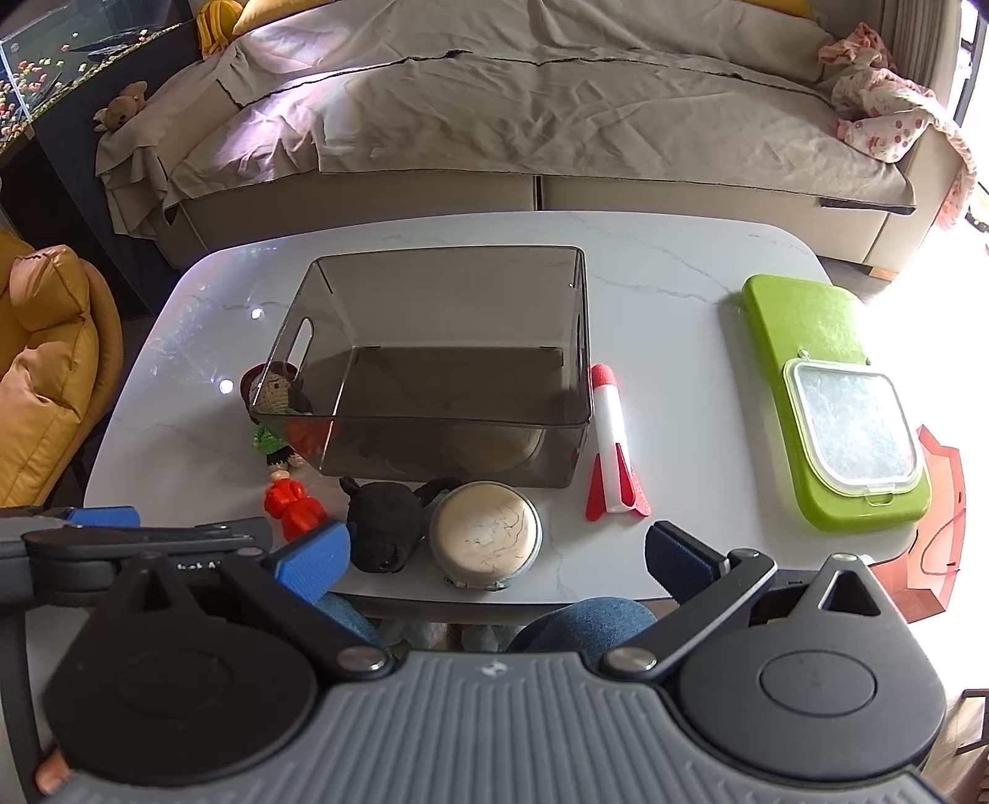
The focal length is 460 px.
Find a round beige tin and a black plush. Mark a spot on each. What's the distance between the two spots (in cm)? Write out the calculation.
Round beige tin: at (486, 532), depth ≈ 39.9 cm
Black plush: at (381, 523), depth ≈ 39.2 cm
Difference across the image ≈ 9.3 cm
Depth difference = 39.9 - 39.2 = 0.7 cm
Straight-line distance = sqrt(difference across the image^2 + depth difference^2) = sqrt(9.3^2 + 0.7^2) = 9.3 cm
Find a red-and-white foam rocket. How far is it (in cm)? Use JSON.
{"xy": [612, 446], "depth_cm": 44.3}
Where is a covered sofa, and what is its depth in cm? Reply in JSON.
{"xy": [526, 124], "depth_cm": 89.7}
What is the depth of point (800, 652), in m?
0.051
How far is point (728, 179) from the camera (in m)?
0.921
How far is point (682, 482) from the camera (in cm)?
44.6
